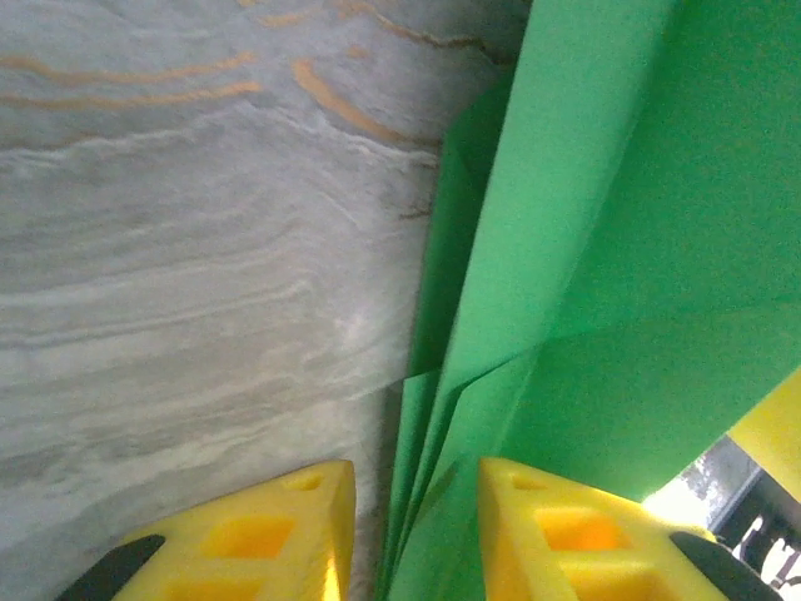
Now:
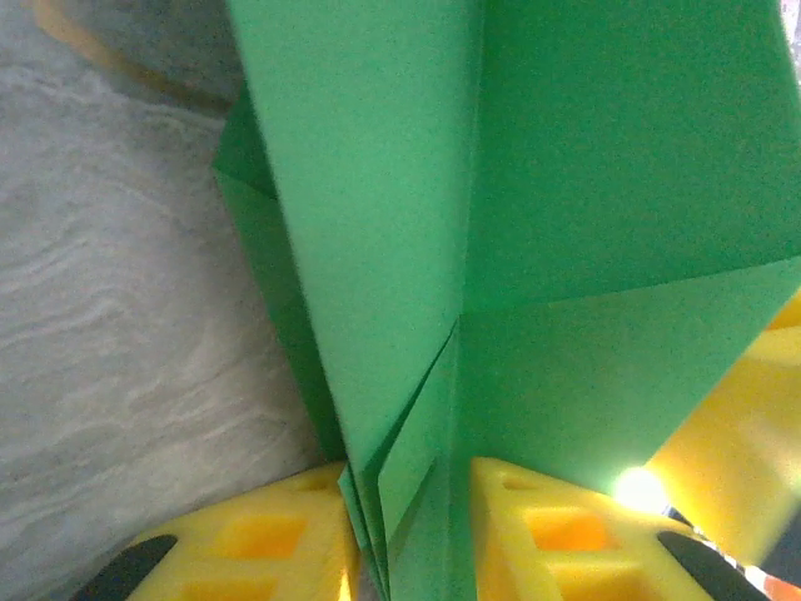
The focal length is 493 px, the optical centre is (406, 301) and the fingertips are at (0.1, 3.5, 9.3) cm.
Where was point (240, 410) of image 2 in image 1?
[374, 381]
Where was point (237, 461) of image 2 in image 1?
[364, 423]
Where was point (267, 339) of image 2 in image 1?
[402, 325]
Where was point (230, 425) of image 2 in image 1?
[365, 392]
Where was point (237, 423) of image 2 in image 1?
[369, 392]
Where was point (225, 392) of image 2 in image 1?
[366, 365]
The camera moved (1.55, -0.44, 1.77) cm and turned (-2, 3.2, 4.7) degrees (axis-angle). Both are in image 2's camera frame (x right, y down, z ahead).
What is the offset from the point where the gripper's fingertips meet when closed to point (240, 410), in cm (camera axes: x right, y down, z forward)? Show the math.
Same point in image 1: (374, 381)
Lens distortion: small
Corrected for the turn = (374, 381) rotated by (2, -3.2, -4.7) degrees = (352, 367)
Parallax in x = 352 − 240 = 112 px
Pixels from centre = 352 − 406 = -54 px
Depth = (focal length × move right − pixels from centre × move ahead) / parallax = (493 × 1.55 − (-54) × 1.77) / 112 = (764.15 − (-95.58)) / 112 = 859.73 / 112 = 7.7 cm
Right of the camera = (x − centre x) × depth / focal length = (240 − 406) × 7.7 / 493 = -2.6 cm
Down from the camera = (y − centre y) × depth / focal length = (410 − 301) × 7.7 / 493 = 1.7 cm
Offset = (right, down, depth) − fingertips = (-2.6, 1.7, 7.7) − (0.1, 3.5, 9.3) = (-2.7, -1.8, -1.6) cm
Between the fingers? no
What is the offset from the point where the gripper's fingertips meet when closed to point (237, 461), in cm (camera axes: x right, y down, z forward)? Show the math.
Same point in image 1: (364, 423)
Lens distortion: small
Corrected for the turn = (364, 423) rotated by (2, -3.2, -4.7) degrees = (346, 410)
Parallax in x = 346 − 237 = 109 px
Pixels from centre = 346 − 406 = -60 px
Depth = (focal length × move right − pixels from centre × move ahead) / parallax = (493 × 1.55 − (-60) × 1.77) / 109 = (764.15 − (-106.2)) / 109 = 870.35 / 109 = 8.0 cm
Right of the camera = (x − centre x) × depth / focal length = (237 − 406) × 8.0 / 493 = -2.7 cm
Down from the camera = (y − centre y) × depth / focal length = (461 − 301) × 8.0 / 493 = 2.6 cm
Offset = (right, down, depth) − fingertips = (-2.7, 2.6, 8.0) − (0.1, 3.5, 9.3) = (-2.8, -0.9, -1.3) cm
Between the fingers? maybe
